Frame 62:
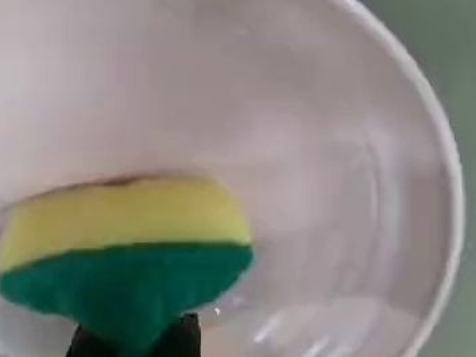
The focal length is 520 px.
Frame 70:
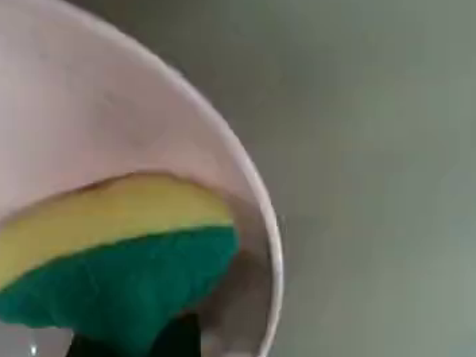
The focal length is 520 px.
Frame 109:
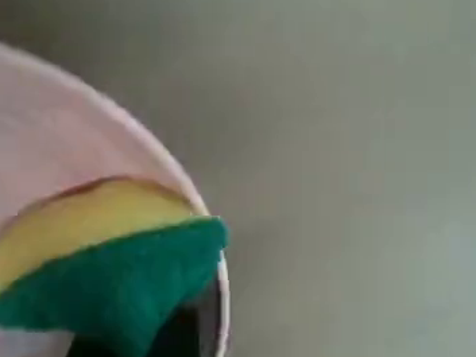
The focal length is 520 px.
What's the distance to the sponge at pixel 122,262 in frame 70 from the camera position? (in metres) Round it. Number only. 0.14
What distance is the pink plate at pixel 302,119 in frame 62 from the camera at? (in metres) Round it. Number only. 0.14
